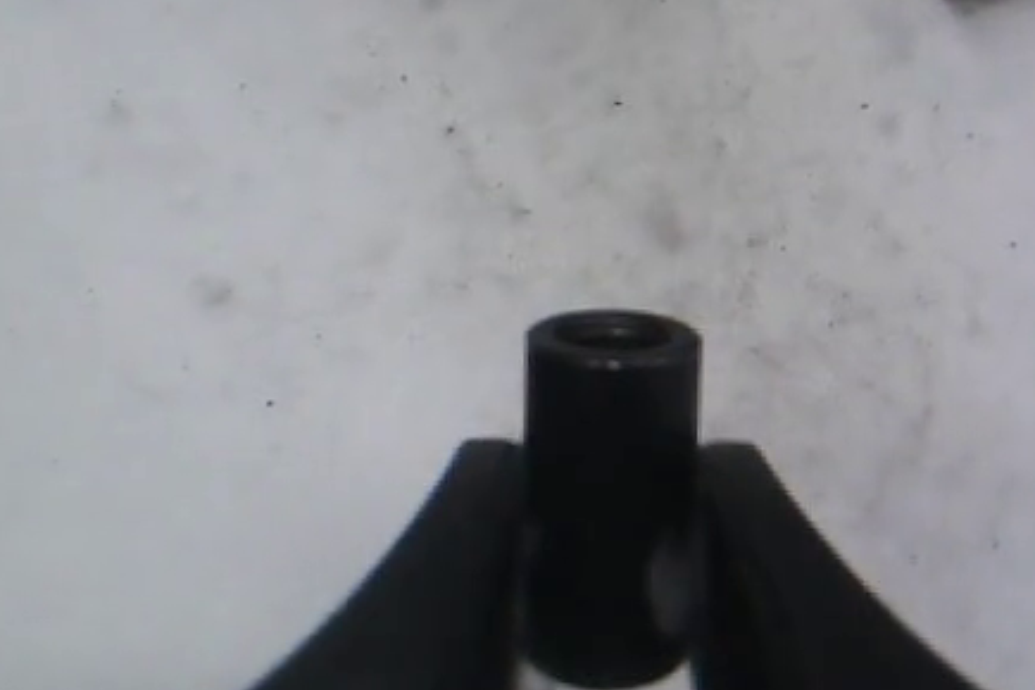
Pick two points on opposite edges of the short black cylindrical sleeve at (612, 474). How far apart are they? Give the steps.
Actual size ≈ 3.6 cm
Edges: (612, 310), (612, 688)
Apparent size = 688 − 310 = 378 px
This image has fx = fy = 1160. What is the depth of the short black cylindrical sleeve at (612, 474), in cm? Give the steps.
Depth = focal length × actual size ÷ apparent size = 1160 × 3.6 ÷ 378 = 11.0 cm
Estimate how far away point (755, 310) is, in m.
0.367
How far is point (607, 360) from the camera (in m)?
0.109
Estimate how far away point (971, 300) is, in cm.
38.6
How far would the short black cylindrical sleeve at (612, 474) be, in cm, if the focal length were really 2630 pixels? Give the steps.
Depth = focal length × actual size ÷ apparent size = 2630 × 3.6 ÷ 378 = 25.0 cm
